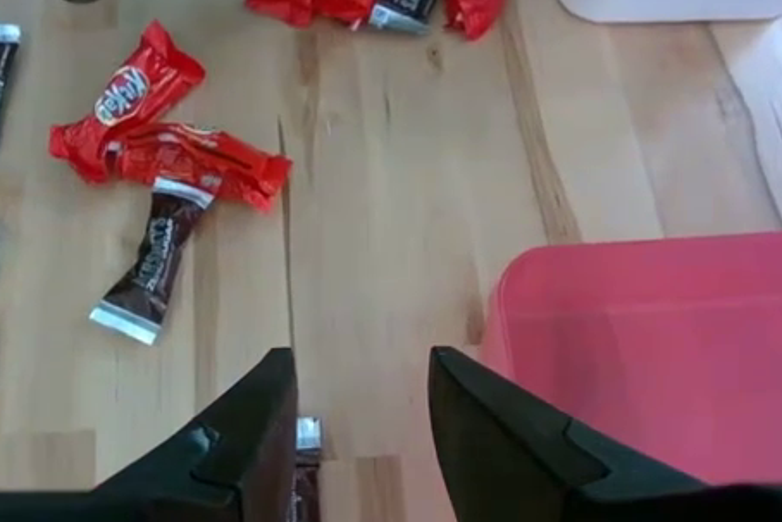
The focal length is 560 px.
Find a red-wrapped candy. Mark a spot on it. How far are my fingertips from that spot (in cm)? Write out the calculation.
Where the fingertips would meet: at (375, 376), depth ~ 10.9 cm
Red-wrapped candy: at (155, 78), depth ~ 27.7 cm
Ahead = object depth - fingertip depth = 27.7 - 10.9 = 16.8 cm
Right of the fingertips ~ -9.2 cm
Down from the fingertips ~ -11.9 cm
Straight-line distance = sqrt(ahead**2 + right**2 + down**2) = sqrt(16.8**2 + (-9.2)**2 + (-11.9)**2) = 22.5 cm
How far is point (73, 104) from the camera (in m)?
0.29
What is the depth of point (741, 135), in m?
0.27
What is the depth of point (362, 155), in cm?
27.7
